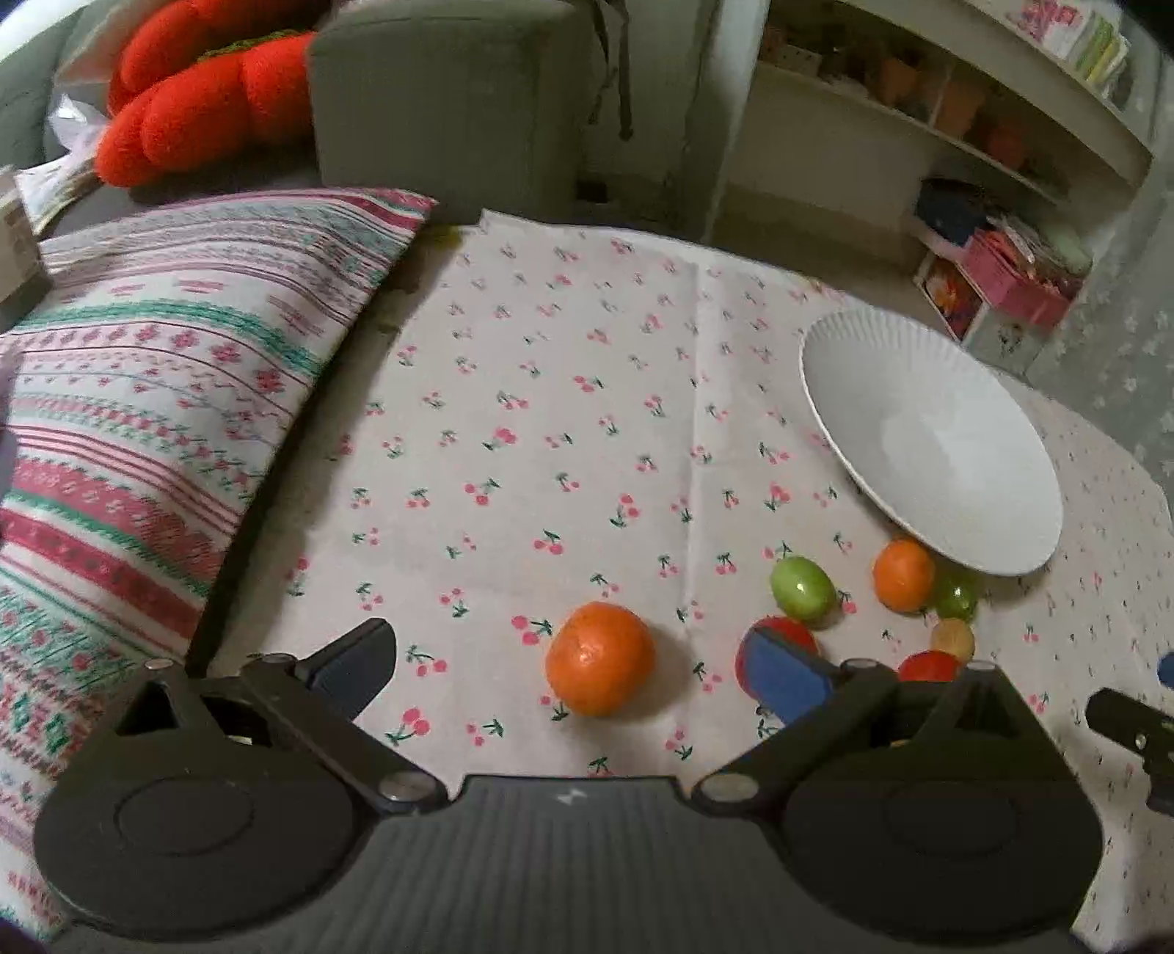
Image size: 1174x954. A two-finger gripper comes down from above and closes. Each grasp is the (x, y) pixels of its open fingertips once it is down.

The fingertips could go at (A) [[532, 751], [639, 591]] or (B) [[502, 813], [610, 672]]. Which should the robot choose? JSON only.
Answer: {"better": "A", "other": "finger_hits_object"}

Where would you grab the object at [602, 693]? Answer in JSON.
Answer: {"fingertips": [[528, 641], [663, 701]]}

